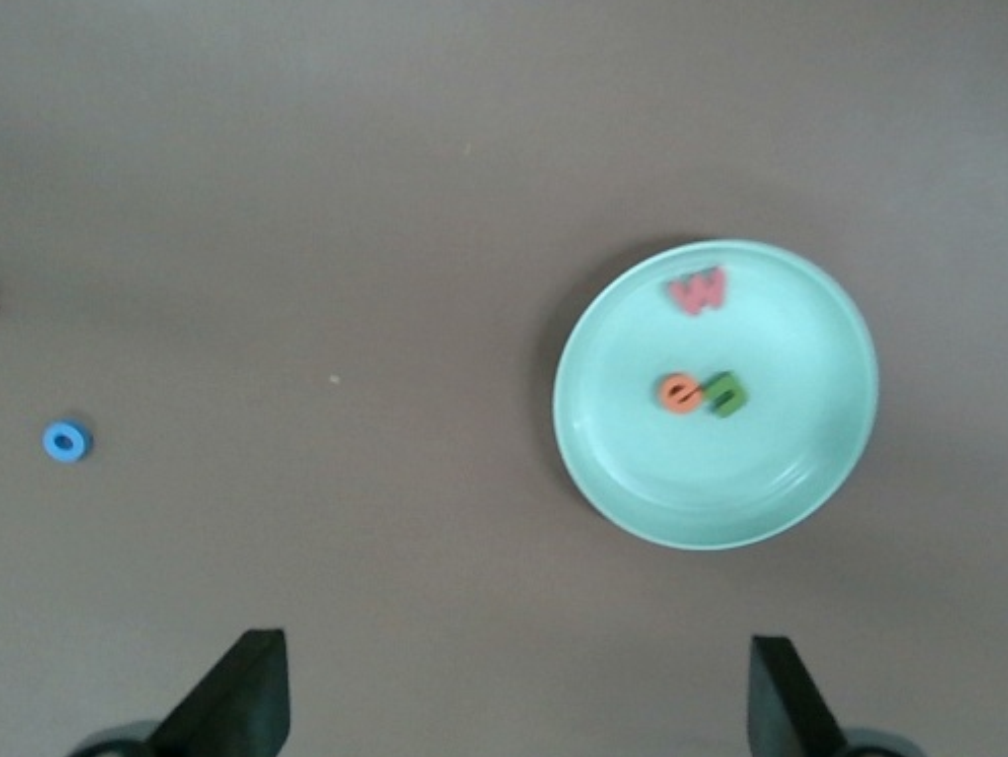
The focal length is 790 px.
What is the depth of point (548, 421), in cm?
50.3
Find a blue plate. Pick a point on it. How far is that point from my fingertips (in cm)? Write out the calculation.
Where the fingertips would meet: pixel (525, 652), depth ~ 16.4 cm
Blue plate: pixel (727, 473), depth ~ 51.4 cm
Forward = object depth - fingertip depth = 51.4 - 16.4 = 35.0 cm
Right of the fingertips ~ 10.9 cm
Down from the fingertips ~ 1.1 cm
Total distance = sqrt(forward**2 + right**2 + down**2) = sqrt(35.0**2 + 10.9**2 + 1.1**2) = 36.7 cm
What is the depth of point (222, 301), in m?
0.473
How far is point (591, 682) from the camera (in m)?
0.555
